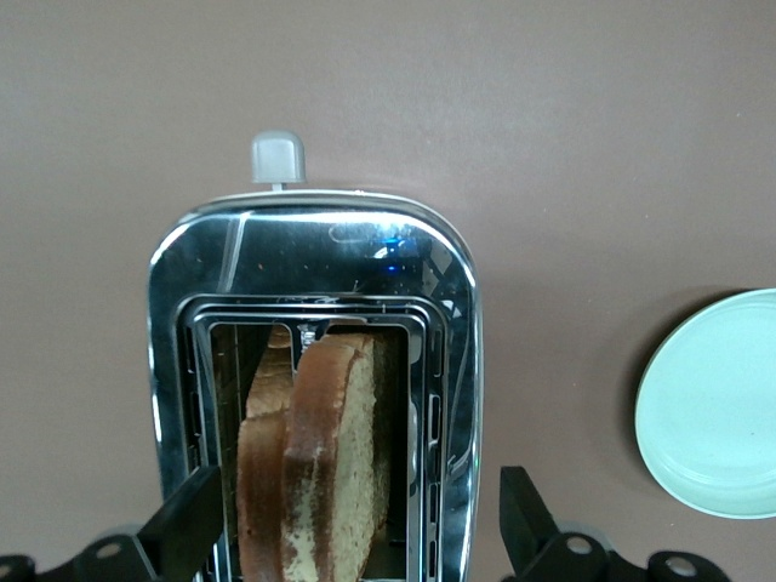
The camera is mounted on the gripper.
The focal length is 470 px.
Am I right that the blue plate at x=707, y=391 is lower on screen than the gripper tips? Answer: no
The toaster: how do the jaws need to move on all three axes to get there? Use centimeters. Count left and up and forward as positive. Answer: 2.4, 7.4, 4.0
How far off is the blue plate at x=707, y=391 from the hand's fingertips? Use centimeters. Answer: 35.7
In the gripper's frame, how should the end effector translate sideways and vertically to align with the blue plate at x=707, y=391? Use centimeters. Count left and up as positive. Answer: -27.5, -3.7
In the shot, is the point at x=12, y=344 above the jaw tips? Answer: yes
